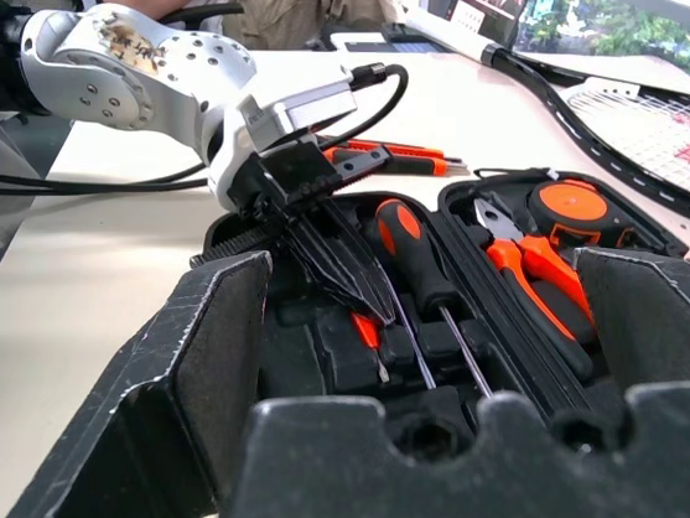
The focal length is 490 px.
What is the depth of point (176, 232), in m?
0.320
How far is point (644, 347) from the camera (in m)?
0.077
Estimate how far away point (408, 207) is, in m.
0.327
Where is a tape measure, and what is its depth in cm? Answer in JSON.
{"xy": [571, 212], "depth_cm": 32.1}
